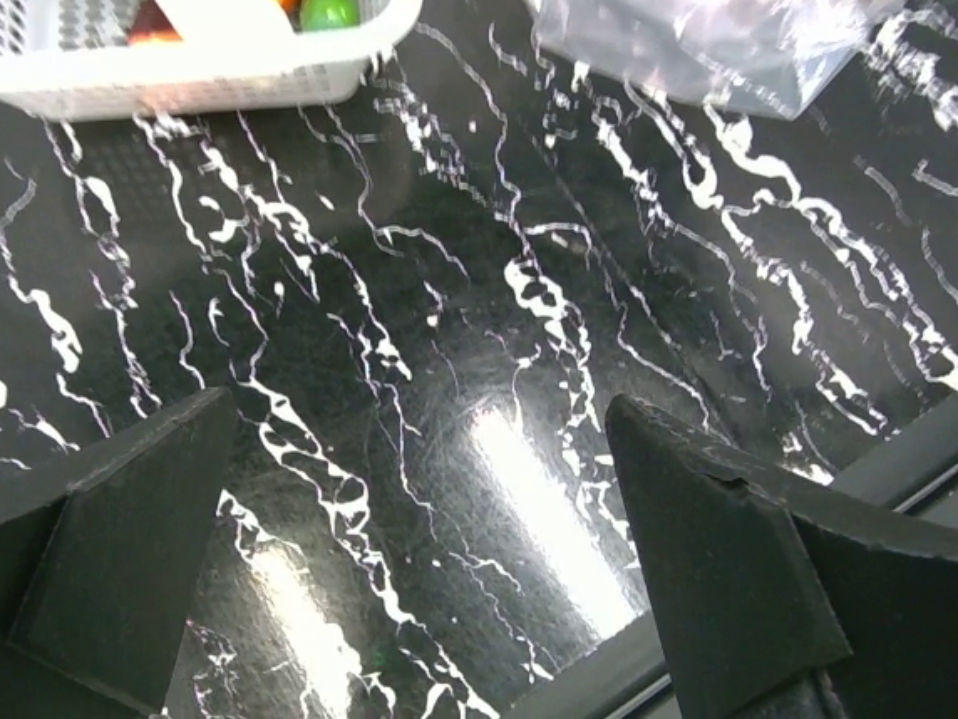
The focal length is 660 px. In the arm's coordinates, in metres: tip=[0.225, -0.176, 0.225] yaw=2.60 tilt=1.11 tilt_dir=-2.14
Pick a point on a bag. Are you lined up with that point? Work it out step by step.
Bag: pixel (726, 10)
Spot straight below the gripper: (403, 451)
Offset right in the image ≈ 0.204 m
Offset up in the image ≈ 0.283 m
Image right, in the arm's axes = (cos(yaw), sin(yaw)) = (cos(2.60), sin(2.60)) = (-0.857, 0.516)
Image up, in the arm's axes = (-sin(yaw), cos(yaw)) = (-0.516, -0.857)
Move = offset right × image right + offset up × image up = 0.204 × (-0.857, 0.516) + 0.283 × (-0.516, -0.857) = (-0.321, -0.137) m
Goal = tip + move = (0.225, -0.176) + (-0.321, -0.137) = (-0.096, -0.313) m
Length of the move = √((-0.321)² + (-0.137)²) = 0.349 m
Lined up (within 0.02 m)? 0.349 ≥ 0.02, so no
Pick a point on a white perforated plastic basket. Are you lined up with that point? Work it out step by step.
White perforated plastic basket: pixel (15, 10)
Spot straight below the gripper: (403, 451)
Offset right in the image ≈ -0.236 m
Offset up in the image ≈ 0.253 m
Image right, in the arm's axes = (cos(yaw), sin(yaw)) = (cos(2.60), sin(2.60)) = (-0.857, 0.516)
Image up, in the arm's axes = (-sin(yaw), cos(yaw)) = (-0.516, -0.857)
Move = offset right × image right + offset up × image up = -0.236 × (-0.857, 0.516) + 0.253 × (-0.516, -0.857) = (0.072, -0.339) m
Goal = tip + move = (0.225, -0.176) + (0.072, -0.339) = (0.297, -0.515) m
Length of the move = √(0.072² + (-0.339)²) = 0.347 m
Lined up (within 0.02 m)? 0.347 ≥ 0.02, so no
